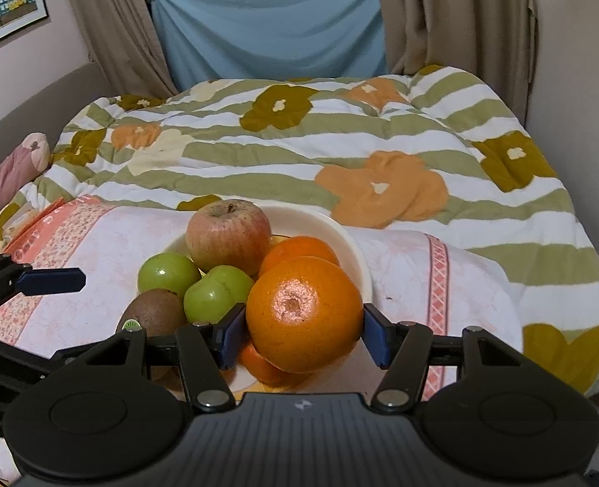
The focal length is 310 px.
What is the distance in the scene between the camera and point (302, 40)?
3.886ft

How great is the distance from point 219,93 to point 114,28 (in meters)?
0.829

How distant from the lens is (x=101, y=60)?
1.220 m

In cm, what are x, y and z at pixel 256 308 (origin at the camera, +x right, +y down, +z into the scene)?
(-1.8, 2.7, 12.6)

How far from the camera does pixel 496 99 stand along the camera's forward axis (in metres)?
0.699

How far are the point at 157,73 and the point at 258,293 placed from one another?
166.5cm

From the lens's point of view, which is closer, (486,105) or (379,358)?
(379,358)

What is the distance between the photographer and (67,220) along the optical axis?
41.6cm

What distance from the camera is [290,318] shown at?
0.117 metres

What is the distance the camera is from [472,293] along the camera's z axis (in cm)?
21.9

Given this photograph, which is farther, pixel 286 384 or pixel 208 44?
pixel 208 44

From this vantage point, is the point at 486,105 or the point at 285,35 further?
the point at 285,35

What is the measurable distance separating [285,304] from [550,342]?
448mm

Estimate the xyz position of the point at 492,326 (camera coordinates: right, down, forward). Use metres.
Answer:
(0.145, 0.063, 0.191)

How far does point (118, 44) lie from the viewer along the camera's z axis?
1147mm

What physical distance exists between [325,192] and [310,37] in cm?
100.0

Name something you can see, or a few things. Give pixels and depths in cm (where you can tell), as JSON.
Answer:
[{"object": "green-striped floral quilt", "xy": [338, 149], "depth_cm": 70.8}, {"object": "bowl", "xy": [351, 251], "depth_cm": 23.7}, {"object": "pink pillow", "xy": [14, 169]}]

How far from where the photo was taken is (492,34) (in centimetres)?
78.4
